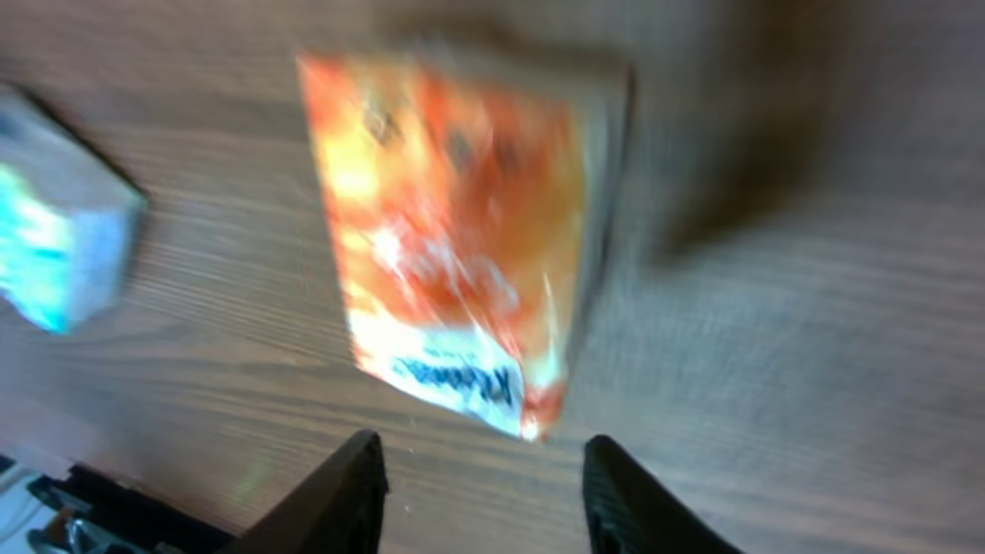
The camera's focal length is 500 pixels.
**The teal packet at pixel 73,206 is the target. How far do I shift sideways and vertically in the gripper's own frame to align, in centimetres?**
Left by 12.1 centimetres, up by 2.9 centimetres.

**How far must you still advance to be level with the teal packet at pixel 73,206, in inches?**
~2.6 inches.

